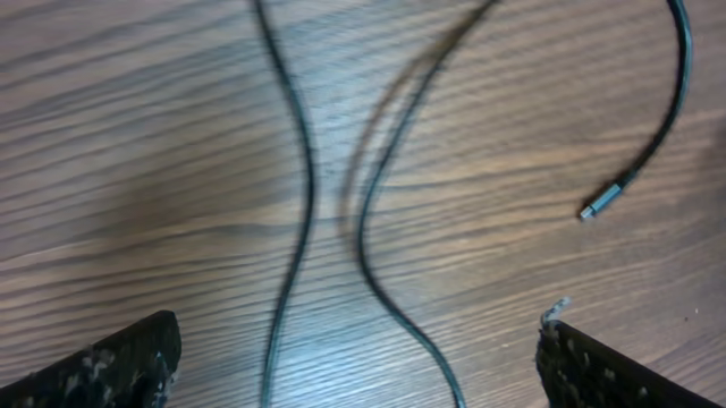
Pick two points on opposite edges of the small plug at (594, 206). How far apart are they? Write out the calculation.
True span ≈ 3.4 cm
Endpoints: (580, 218), (621, 185)
Span in pixels = √((621 - 580)² + (218 - 185)²) = 53 px
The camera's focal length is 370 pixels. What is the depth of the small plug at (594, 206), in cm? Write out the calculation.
Distance from the camera = focal length × true span / span in pixels = 370 × 3.4 / 53 = 23.7 cm
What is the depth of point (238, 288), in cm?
18.0
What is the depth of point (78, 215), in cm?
15.8
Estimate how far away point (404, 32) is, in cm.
18.0
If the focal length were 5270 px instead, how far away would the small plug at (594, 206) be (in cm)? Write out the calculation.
Distance from the camera = focal length × true span / span in pixels = 5270 × 3.4 / 53 = 338.1 cm
